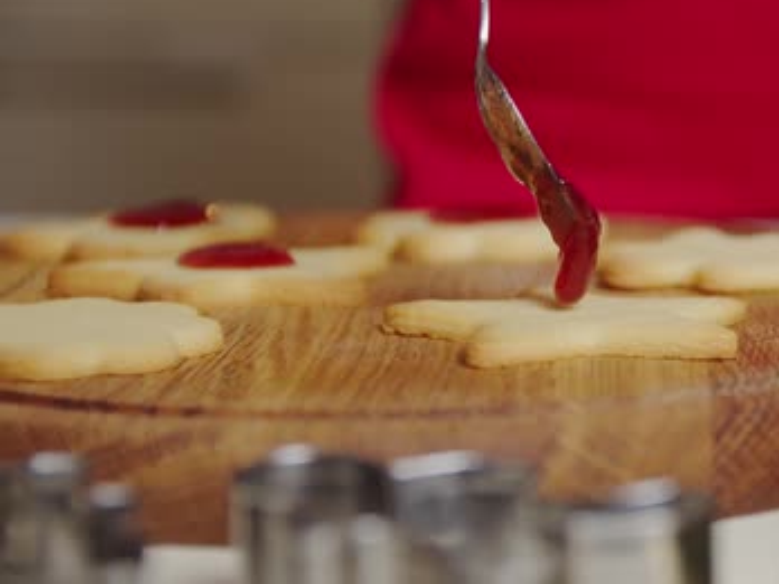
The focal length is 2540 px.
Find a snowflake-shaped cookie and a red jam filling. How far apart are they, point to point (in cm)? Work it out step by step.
Snowflake-shaped cookie: at (576, 325), depth ~ 56.3 cm
Red jam filling: at (571, 240), depth ~ 60.7 cm
Gap across the image ~ 1.9 cm
Depth gap = 60.7 - 56.3 = 4.4 cm
Distance = sqrt(gap across the image**2 + depth gap**2) = sqrt(1.9**2 + 4.4**2) = 4.8 cm
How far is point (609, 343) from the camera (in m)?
0.562
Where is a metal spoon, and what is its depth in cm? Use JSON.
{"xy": [527, 151], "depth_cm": 60.6}
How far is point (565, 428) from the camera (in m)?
0.510
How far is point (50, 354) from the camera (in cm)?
54.2
